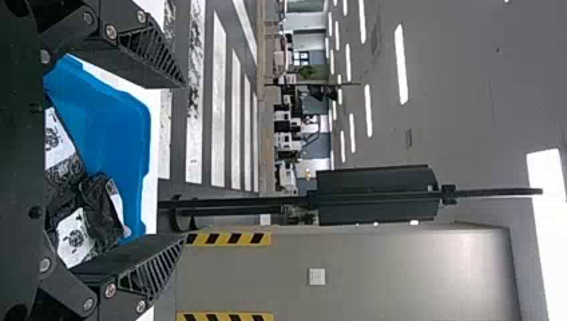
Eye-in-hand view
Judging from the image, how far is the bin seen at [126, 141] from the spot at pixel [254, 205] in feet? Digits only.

4.1

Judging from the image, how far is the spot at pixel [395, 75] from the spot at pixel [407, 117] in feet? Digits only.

3.0

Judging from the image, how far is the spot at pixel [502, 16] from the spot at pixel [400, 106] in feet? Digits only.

8.0

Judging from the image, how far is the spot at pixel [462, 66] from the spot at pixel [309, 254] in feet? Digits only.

8.0

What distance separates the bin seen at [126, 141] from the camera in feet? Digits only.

1.6

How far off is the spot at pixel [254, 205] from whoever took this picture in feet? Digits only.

5.6

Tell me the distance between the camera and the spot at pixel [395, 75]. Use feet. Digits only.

16.3

